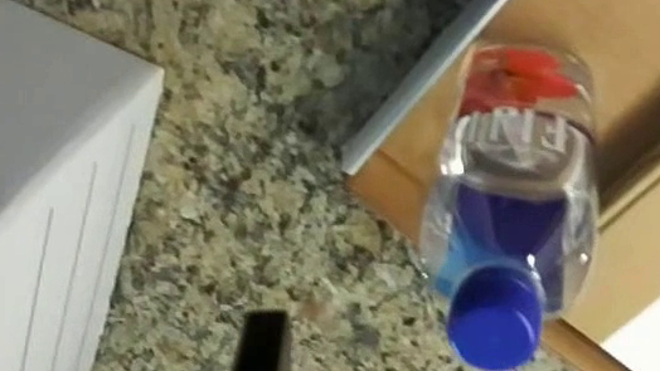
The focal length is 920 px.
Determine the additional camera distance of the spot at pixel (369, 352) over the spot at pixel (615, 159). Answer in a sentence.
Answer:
The extra depth of the spot at pixel (369, 352) over the spot at pixel (615, 159) is 0.103 m.
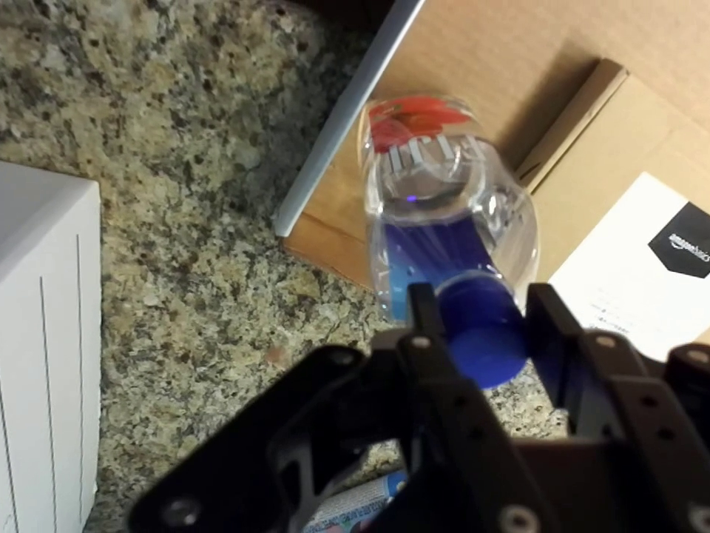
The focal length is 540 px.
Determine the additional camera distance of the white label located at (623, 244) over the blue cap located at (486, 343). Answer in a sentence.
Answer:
The extra depth of the white label located at (623, 244) over the blue cap located at (486, 343) is 0.156 m.
